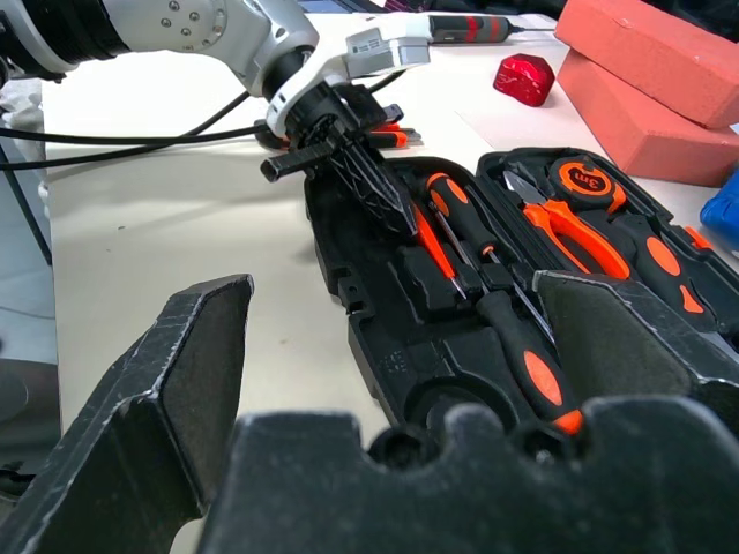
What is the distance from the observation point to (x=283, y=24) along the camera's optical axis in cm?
28.5

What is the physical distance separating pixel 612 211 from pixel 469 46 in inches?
14.88

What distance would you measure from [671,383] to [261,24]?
0.295 m

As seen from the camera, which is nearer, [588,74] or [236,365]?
[236,365]

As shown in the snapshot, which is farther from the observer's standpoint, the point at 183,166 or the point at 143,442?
the point at 183,166

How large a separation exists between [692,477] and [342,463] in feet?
0.117

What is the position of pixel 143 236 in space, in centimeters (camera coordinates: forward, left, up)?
(29.7, 14.4, 2.5)

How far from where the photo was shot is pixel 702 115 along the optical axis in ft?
1.440

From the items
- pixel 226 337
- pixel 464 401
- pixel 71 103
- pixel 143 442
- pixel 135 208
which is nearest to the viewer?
pixel 143 442

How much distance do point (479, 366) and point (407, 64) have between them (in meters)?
0.180

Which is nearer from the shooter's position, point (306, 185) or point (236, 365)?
point (236, 365)

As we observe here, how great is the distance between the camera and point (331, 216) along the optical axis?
0.315 m

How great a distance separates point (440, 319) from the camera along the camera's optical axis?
273 millimetres

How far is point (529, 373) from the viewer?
247 mm

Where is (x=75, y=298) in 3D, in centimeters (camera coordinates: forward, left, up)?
(25.8, 16.4, -1.4)

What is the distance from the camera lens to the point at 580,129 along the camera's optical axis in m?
0.505

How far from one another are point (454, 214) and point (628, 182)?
0.165 m

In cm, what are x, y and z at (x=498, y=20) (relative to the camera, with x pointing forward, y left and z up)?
(64.0, -18.5, 35.4)

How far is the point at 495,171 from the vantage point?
38.9 cm

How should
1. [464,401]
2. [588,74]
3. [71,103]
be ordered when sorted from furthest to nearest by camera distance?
[588,74] → [71,103] → [464,401]

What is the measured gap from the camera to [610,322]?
0.248 feet

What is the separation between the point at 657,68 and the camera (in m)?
0.463

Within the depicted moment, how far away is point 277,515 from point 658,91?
0.561m
